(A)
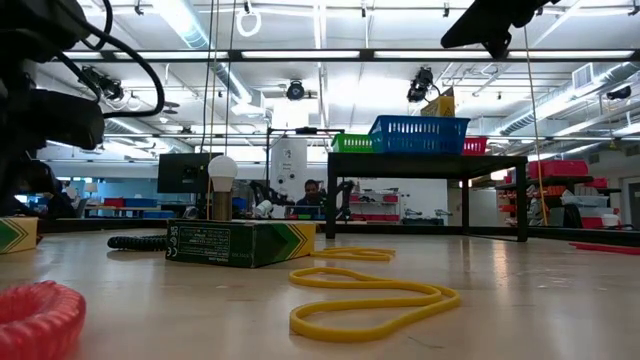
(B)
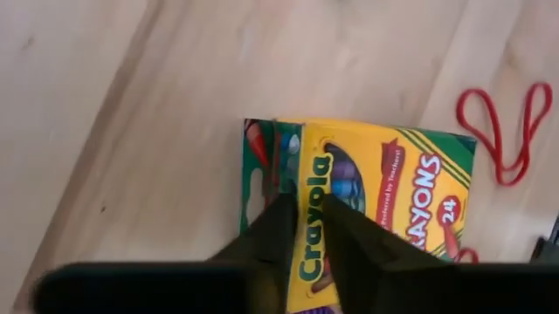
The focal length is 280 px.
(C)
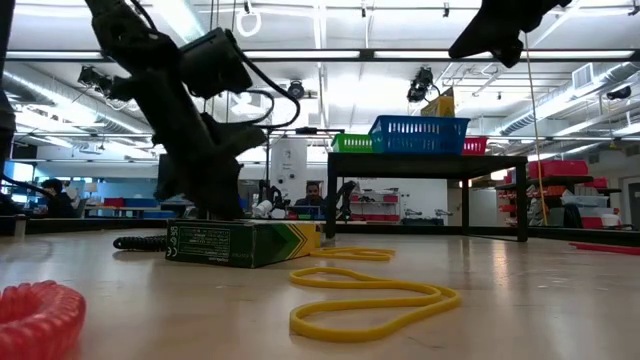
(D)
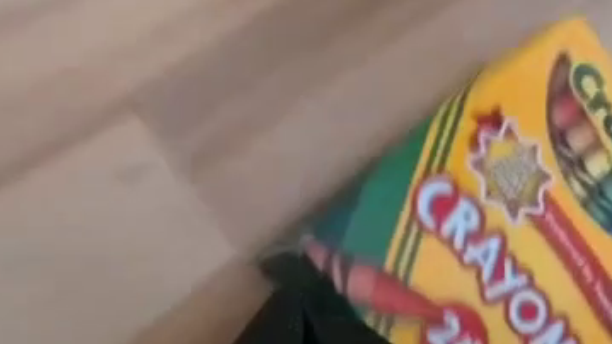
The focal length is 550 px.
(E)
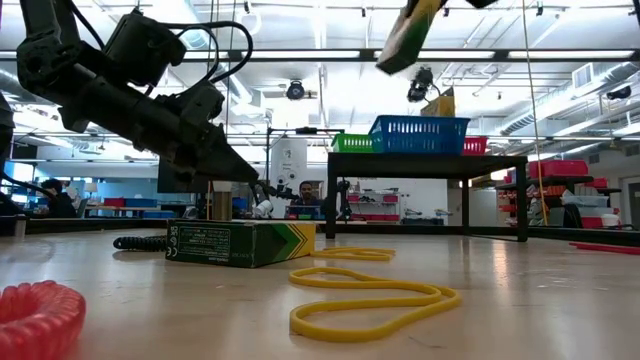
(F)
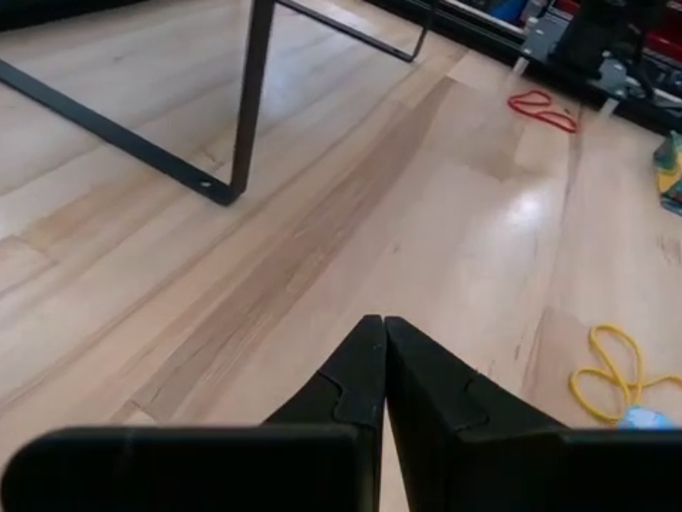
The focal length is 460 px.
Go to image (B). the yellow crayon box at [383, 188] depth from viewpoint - 11cm
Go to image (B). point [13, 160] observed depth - 8cm
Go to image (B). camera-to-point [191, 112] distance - 10cm
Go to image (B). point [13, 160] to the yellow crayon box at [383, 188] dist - 12cm
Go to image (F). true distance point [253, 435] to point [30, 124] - 28cm
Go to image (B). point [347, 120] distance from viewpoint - 13cm
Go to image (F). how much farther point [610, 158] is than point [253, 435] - 39cm
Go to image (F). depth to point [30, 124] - 25cm
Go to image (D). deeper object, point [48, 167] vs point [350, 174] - Point [350, 174]
